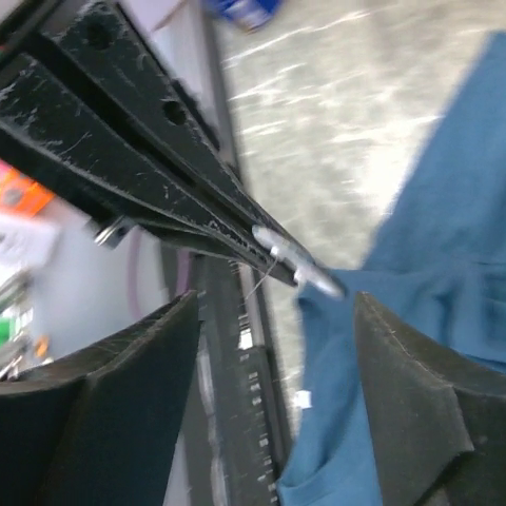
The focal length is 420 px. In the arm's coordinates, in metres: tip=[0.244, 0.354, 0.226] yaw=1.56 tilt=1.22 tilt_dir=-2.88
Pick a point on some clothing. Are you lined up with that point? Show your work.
Clothing: pixel (498, 264)
Spot straight below the gripper: (448, 332)
Offset right in the picture ~ 0.044 m
Offset up in the picture ~ 0.043 m
Picture right, in the arm's axes = (cos(yaw), sin(yaw)) = (cos(1.56), sin(1.56)) = (0.011, 1.000)
Picture up, in the arm's axes = (-sin(yaw), cos(yaw)) = (-1.000, 0.011)
Move = offset right * picture right + offset up * picture up = 0.044 * (0.011, 1.000) + 0.043 * (-1.000, 0.011) = (-0.043, 0.044) m
Target = tip + move = (0.244, 0.354) + (-0.043, 0.044) = (0.201, 0.398) m
Length of the move = sqrt((-0.043)**2 + 0.044**2) = 0.062 m
Lined up (within 0.02 m)? 0.062 >= 0.02, so no
